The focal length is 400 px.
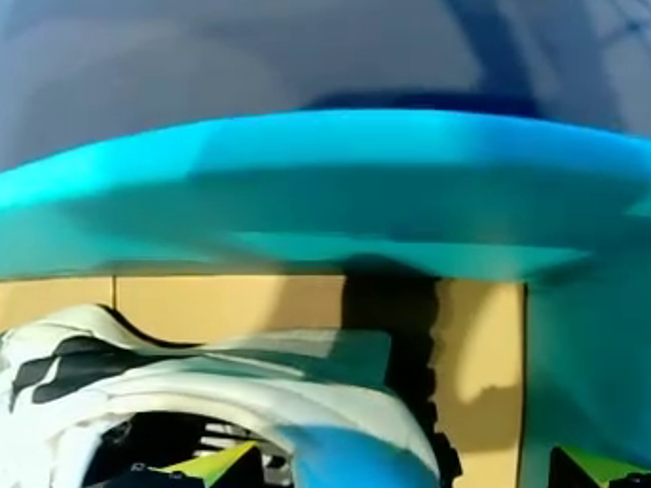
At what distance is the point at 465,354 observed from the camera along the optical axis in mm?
167

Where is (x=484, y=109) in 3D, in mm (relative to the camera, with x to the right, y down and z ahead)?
(79, -72, 188)

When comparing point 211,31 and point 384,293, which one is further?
point 211,31

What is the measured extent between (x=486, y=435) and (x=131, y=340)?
182 mm

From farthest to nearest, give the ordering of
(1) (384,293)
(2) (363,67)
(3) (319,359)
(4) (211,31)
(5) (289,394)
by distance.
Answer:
(4) (211,31)
(2) (363,67)
(1) (384,293)
(3) (319,359)
(5) (289,394)

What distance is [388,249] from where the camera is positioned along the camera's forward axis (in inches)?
4.35

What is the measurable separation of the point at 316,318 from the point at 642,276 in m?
0.14

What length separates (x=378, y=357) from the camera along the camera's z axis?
0.15m

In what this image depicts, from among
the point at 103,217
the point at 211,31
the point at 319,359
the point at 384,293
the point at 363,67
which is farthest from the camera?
the point at 211,31

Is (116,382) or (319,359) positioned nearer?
(116,382)

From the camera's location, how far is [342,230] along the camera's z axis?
0.294ft

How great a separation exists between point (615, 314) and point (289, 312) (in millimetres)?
136

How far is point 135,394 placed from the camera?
9.8 centimetres

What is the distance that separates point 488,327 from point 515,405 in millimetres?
40

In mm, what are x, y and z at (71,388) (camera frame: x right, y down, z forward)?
(-92, 45, 113)

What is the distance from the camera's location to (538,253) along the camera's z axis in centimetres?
9.7

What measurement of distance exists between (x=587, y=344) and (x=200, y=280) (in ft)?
0.56

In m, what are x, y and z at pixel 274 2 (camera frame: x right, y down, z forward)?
(-0.039, -0.151, 0.219)

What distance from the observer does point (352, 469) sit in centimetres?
7.4

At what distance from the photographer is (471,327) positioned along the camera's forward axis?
168 millimetres

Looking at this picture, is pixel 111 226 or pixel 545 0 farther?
pixel 545 0

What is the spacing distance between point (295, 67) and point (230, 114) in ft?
0.14

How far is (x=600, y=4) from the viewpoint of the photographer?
0.615ft
